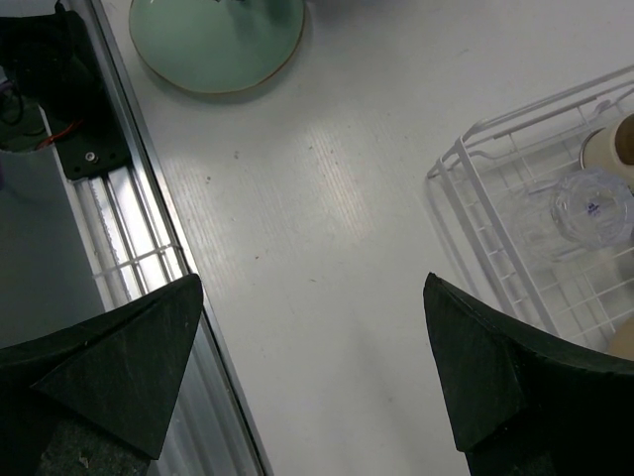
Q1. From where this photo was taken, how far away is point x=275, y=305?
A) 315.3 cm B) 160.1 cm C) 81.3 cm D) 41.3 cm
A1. D) 41.3 cm

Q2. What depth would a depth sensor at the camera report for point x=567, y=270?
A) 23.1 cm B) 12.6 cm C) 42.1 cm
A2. C) 42.1 cm

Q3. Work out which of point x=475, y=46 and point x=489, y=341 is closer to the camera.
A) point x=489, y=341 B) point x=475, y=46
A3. A) point x=489, y=341

